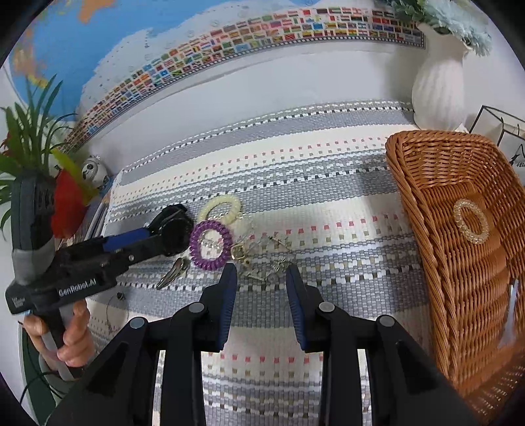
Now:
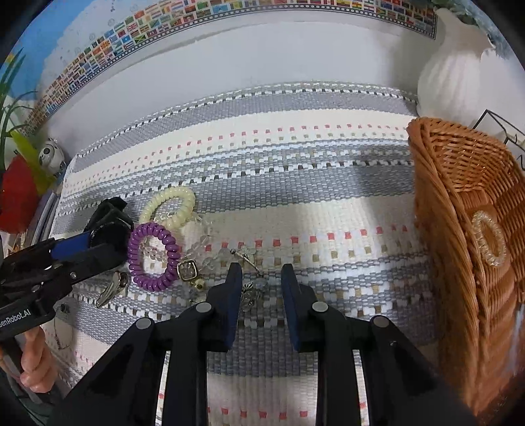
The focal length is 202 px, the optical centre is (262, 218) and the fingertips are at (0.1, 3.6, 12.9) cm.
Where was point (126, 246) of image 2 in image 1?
[185, 239]
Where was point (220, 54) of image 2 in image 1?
[246, 86]
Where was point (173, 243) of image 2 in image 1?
[228, 233]
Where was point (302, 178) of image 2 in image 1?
[318, 185]
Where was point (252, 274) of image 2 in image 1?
[285, 252]
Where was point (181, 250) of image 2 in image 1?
[233, 239]
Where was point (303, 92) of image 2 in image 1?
[317, 114]
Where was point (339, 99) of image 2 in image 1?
[346, 118]
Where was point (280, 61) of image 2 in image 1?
[296, 88]
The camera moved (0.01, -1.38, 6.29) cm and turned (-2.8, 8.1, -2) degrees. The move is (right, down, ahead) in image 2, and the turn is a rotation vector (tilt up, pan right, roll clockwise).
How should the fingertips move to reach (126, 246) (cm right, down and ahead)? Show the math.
Same point in image 1: (185, 239)
Lens distortion: too large to triangulate
Estimated depth ≈ 14.7 cm
Right of the camera ≈ -11.9 cm
Down from the camera ≈ 2.5 cm
Offset = (right, down, depth) - fingertips = (-11.9, 2.5, 14.7) - (0.1, 3.6, 12.9) = (-12.0, -1.1, 1.8) cm
Between the fingers? no
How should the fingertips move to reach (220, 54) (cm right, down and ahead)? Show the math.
Same point in image 1: (246, 86)
Lens distortion: too large to triangulate
Estimated depth ≈ 19.4 cm
Right of the camera ≈ -5.5 cm
Down from the camera ≈ -21.2 cm
Offset = (right, down, depth) - fingertips = (-5.5, -21.2, 19.4) - (0.1, 3.6, 12.9) = (-5.6, -24.8, 6.5) cm
Between the fingers? no
